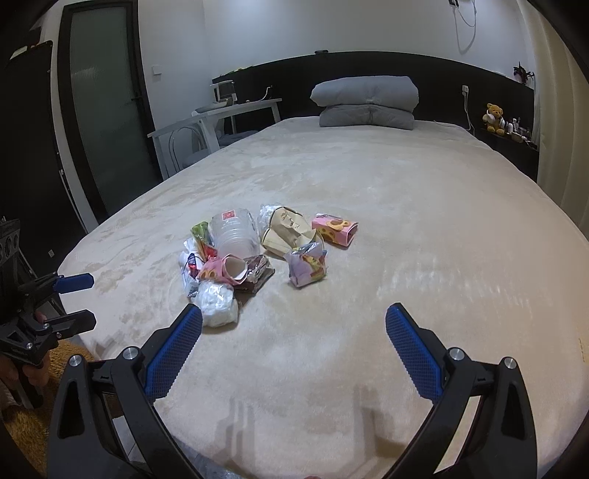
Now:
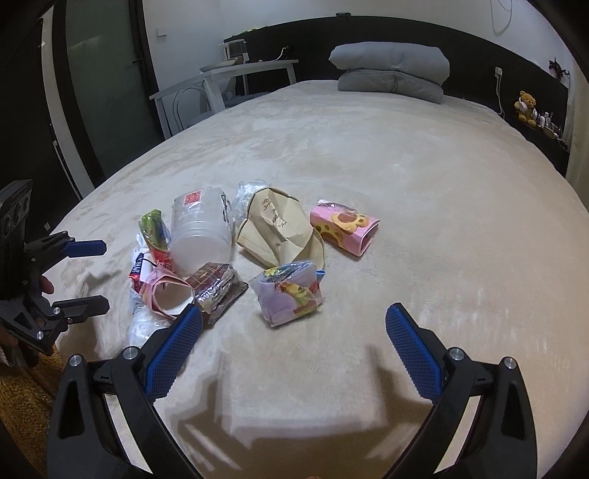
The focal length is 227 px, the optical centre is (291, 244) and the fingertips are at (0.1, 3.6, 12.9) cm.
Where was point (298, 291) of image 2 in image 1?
[312, 261]
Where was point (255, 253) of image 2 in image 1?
[277, 250]
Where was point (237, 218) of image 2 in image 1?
[262, 228]
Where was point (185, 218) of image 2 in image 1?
[227, 227]
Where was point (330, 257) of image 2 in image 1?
[328, 249]
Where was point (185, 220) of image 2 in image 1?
[227, 229]
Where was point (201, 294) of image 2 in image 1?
[247, 272]
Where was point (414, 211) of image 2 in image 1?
[383, 216]
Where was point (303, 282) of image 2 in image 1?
[315, 255]
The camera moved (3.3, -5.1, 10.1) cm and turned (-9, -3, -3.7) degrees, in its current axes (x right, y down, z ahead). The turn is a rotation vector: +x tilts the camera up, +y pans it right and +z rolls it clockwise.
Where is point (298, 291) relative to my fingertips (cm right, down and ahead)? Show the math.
Same point in image 1: (312, 261)
Lens distortion: small
Corrected for the turn = (312, 261) rotated by (9, 3, 3.7) degrees = (324, 227)
Disparity in y = 227 - 291 = -64 px
Pixels from centre = 227 - 244 = -17 px
Depth = (focal length · move down - pixels from centre · move ahead) / disparity = (227 · (-5.1) - (-17) · 10.1) / (-64) = (-1157.7 - (-171.7)) / (-64) = -986 / (-64) = 15.4 cm
Right of the camera = (x - centre x) · depth / focal length = (298 - 291) · 15.4 / 227 = 0.5 cm
Down from the camera = (y - centre y) · depth / focal length = (291 - 244) · 15.4 / 227 = 3.2 cm
Offset = (right, down, depth) - fingertips = (0.5, 3.2, 15.4) - (0.1, 3.6, 12.9) = (0.4, -0.4, 2.5) cm
Is that point where the fingertips would close? no
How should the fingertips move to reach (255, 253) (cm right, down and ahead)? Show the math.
Same point in image 1: (277, 250)
Lens distortion: small
Corrected for the turn = (277, 250) rotated by (9, 3, 3.7) degrees = (290, 214)
Disparity in y = 214 - 253 = -39 px
Pixels from centre = 214 - 244 = -30 px
Depth = (focal length · move down - pixels from centre · move ahead) / disparity = (227 · (-5.1) - (-30) · 10.1) / (-39) = (-1157.7 - (-303)) / (-39) = -854.7 / (-39) = 21.9 cm
Right of the camera = (x - centre x) · depth / focal length = (255 - 291) · 21.9 / 227 = -3.5 cm
Down from the camera = (y - centre y) · depth / focal length = (253 - 244) · 21.9 / 227 = 0.9 cm
Offset = (right, down, depth) - fingertips = (-3.5, 0.9, 21.9) - (0.1, 3.6, 12.9) = (-3.6, -2.7, 9.0) cm
Is that point where the fingertips would close? no
